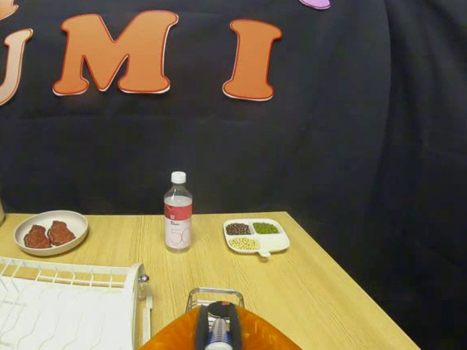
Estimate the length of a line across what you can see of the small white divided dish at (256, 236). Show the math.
Actual size ≈ 15.4 cm
Opposite edges: (225, 237), (288, 237)
Apparent size = 288 - 225 = 63 px
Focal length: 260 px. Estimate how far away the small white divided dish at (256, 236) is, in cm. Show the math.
Depth = focal length · actual size / apparent size = 260 · 15.4 / 63 = 63.6 cm
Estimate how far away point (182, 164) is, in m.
0.757
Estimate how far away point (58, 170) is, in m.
0.691
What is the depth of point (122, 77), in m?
0.618
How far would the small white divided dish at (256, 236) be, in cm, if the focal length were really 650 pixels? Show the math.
Depth = focal length · actual size / apparent size = 650 · 15.4 / 63 = 158.9 cm
